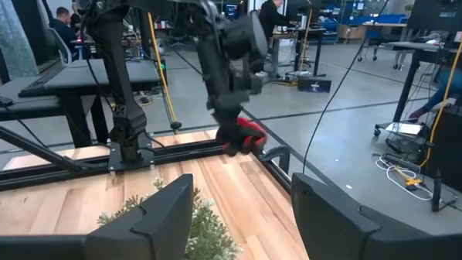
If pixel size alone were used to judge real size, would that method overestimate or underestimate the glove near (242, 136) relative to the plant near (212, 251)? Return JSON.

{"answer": "underestimate"}

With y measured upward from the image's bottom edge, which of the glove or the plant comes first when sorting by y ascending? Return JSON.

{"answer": "the plant"}

